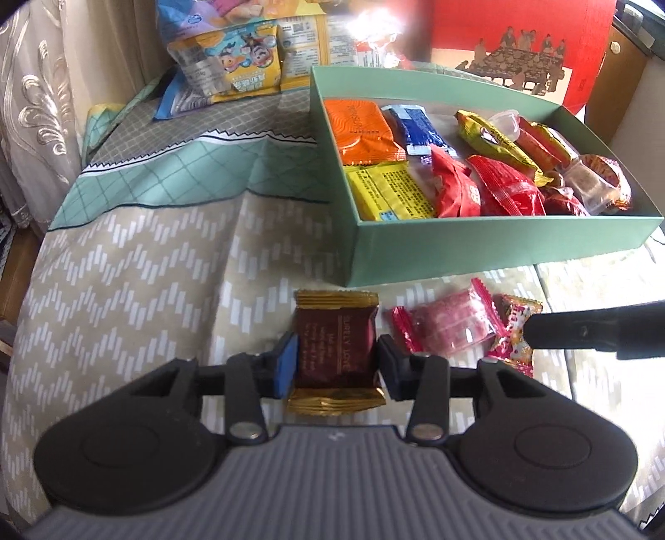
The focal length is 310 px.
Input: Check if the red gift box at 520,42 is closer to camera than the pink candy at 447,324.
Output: No.
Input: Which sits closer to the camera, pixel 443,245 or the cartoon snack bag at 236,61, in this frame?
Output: pixel 443,245
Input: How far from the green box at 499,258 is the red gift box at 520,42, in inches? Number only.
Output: 19.1
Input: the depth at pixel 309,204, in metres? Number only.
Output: 0.227
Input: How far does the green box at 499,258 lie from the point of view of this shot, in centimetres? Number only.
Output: 19.0
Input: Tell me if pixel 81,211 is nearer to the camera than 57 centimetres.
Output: Yes.
